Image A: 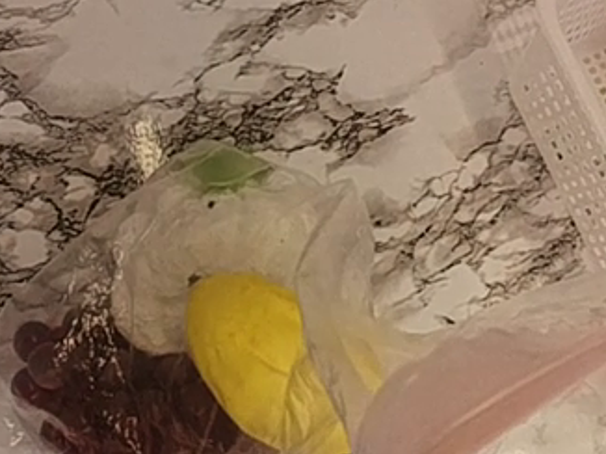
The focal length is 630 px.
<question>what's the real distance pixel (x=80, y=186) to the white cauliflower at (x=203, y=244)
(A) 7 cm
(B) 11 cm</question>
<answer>B</answer>
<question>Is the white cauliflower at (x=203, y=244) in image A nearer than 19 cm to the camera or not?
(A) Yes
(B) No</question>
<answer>B</answer>
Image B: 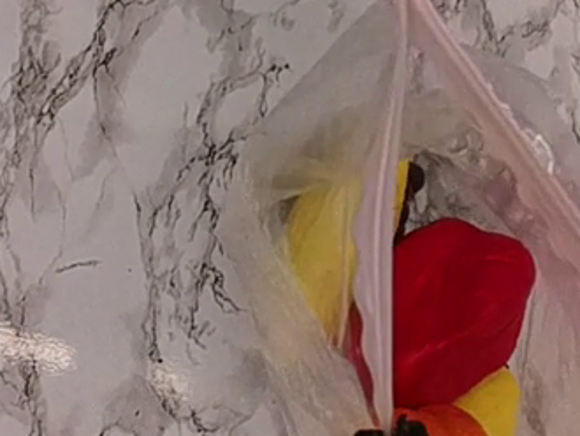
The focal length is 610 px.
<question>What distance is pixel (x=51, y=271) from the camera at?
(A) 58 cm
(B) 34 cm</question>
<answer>B</answer>
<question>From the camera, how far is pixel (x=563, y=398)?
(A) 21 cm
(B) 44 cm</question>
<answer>B</answer>
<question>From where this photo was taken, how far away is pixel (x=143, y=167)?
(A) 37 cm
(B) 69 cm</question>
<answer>A</answer>
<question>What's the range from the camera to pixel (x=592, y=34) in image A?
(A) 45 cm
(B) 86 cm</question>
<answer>A</answer>
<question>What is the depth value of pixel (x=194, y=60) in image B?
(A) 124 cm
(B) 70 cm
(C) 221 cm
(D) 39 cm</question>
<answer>D</answer>
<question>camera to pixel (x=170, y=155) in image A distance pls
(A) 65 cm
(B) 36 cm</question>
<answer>B</answer>
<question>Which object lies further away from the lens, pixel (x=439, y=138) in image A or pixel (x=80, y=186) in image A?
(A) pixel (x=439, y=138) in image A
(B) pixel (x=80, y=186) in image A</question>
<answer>A</answer>
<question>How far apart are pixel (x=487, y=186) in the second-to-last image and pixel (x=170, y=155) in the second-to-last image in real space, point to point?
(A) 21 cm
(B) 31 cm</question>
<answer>A</answer>
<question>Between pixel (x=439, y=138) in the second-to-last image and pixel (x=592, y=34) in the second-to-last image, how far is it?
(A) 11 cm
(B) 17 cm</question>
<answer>B</answer>
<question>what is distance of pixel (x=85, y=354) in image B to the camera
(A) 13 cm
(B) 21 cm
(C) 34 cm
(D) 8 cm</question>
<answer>C</answer>
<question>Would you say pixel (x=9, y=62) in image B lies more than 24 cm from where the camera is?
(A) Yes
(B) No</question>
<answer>A</answer>
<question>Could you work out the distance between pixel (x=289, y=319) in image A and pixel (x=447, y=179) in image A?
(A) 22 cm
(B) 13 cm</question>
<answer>A</answer>
